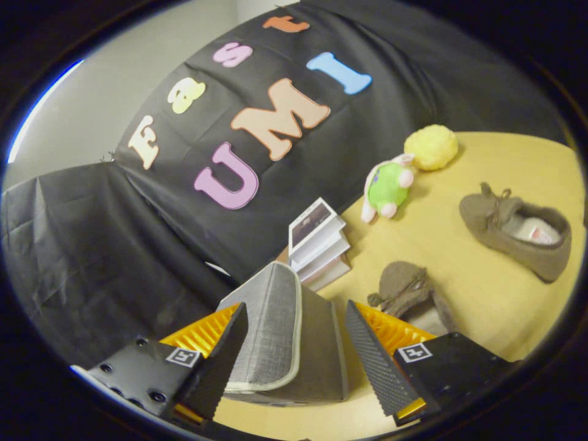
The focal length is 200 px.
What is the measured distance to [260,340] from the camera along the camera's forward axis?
190 mm

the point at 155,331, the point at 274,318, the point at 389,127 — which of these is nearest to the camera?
the point at 274,318

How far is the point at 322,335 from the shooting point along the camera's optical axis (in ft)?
0.880

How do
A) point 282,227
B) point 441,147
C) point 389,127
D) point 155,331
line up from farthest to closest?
point 282,227
point 389,127
point 155,331
point 441,147

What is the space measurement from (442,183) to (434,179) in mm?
37

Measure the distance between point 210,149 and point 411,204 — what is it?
0.892 m

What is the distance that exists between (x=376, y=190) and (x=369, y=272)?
0.765 ft

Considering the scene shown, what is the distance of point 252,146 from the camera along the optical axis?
2.767ft

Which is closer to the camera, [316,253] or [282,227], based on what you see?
[316,253]

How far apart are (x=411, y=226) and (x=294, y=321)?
351 mm

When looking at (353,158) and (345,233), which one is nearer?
(345,233)

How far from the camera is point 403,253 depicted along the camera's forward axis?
1.226 ft

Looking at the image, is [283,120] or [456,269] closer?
[456,269]

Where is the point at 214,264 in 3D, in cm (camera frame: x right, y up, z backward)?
(-44.1, -27.8, -102.8)

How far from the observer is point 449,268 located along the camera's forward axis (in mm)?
254

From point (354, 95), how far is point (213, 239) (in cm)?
109.6

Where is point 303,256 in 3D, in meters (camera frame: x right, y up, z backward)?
(0.024, -0.105, -0.507)

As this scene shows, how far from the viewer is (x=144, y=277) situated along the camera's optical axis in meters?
0.681

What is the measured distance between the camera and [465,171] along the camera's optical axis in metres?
0.359

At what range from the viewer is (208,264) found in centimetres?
103.3

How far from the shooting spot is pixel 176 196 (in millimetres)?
972

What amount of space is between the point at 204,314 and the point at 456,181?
3.634ft

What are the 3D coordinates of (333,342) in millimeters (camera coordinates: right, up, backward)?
(65, -234, -274)
